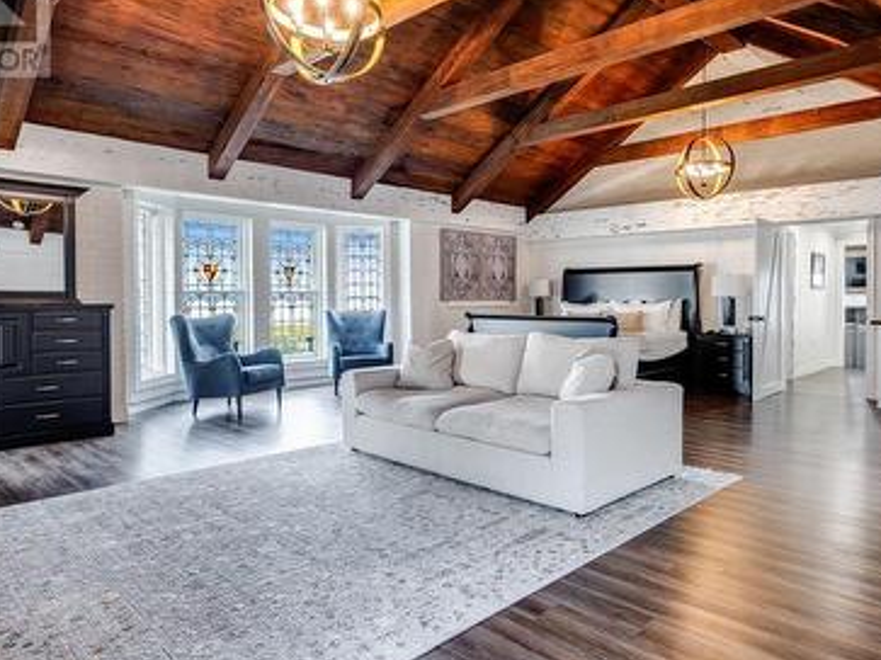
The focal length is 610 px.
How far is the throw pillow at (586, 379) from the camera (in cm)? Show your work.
Opposite edges: (565, 377), (615, 377)
Physical size: about 30.9 cm
Size in pixels = 615 - 565 = 50 px
Distance from the camera = focal length * physical size / size in pixels = 610 * 30.9 / 50 = 377.0 cm
